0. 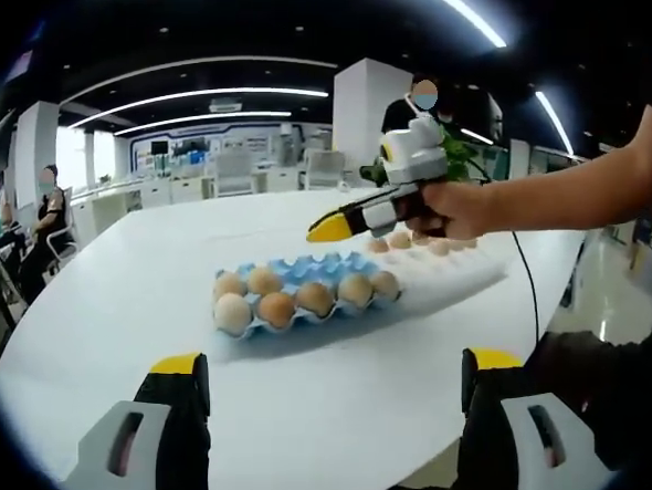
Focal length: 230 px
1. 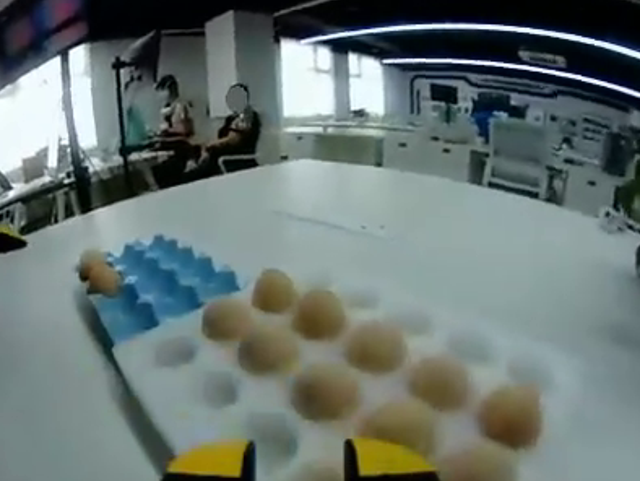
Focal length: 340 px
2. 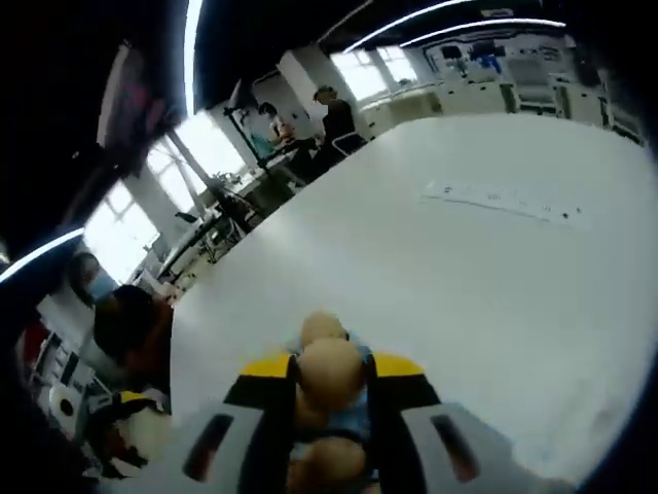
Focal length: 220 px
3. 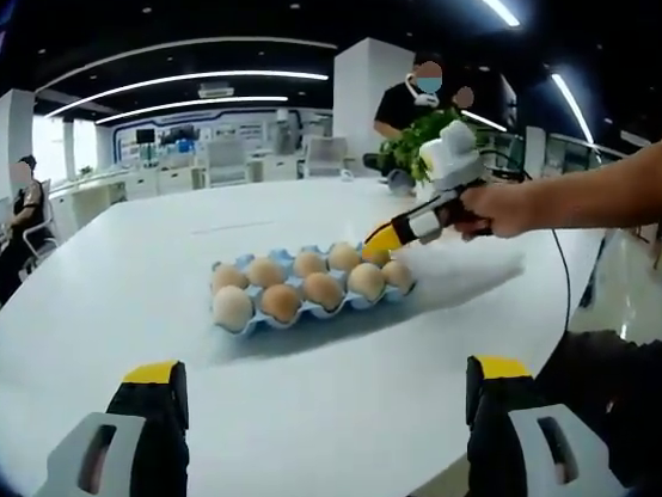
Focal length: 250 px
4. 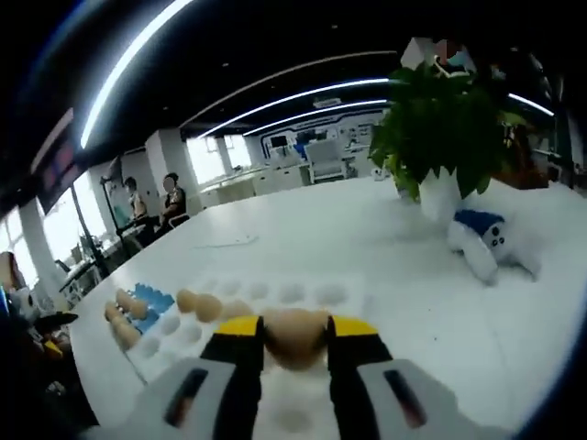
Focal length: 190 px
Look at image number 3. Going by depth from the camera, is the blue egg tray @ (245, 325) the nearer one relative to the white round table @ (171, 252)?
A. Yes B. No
A
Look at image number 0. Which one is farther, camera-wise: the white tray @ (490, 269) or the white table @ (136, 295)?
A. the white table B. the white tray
B
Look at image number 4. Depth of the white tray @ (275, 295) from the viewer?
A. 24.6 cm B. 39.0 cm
A
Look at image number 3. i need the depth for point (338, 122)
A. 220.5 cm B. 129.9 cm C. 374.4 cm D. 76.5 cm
C
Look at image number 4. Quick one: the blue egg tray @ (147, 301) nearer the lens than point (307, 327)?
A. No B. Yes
A
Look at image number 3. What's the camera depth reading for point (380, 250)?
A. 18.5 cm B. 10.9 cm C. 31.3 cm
C
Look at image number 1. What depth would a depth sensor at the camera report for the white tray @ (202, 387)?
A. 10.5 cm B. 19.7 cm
B
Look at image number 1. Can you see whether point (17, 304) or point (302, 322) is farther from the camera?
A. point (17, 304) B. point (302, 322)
A
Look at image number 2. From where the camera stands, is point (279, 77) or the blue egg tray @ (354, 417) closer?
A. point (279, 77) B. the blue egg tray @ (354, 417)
B
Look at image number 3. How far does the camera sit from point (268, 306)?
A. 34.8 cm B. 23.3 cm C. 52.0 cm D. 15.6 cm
B
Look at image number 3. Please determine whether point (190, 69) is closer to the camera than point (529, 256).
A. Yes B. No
B
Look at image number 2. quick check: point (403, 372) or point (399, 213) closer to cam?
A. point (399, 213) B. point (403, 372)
B
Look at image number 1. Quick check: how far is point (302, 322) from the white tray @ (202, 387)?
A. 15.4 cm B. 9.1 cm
B
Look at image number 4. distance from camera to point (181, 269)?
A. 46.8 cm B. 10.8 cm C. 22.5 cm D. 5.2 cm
A
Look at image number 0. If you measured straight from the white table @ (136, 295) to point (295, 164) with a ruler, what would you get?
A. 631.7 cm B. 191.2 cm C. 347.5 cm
C
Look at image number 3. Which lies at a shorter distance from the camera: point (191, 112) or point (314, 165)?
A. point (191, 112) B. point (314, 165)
B
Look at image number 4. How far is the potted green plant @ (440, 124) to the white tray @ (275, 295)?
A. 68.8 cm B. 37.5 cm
B
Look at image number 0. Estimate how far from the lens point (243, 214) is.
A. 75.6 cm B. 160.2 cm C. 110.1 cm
A
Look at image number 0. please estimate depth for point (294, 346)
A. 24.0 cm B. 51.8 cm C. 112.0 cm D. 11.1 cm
A
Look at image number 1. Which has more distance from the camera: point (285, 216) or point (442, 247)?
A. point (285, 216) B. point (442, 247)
A
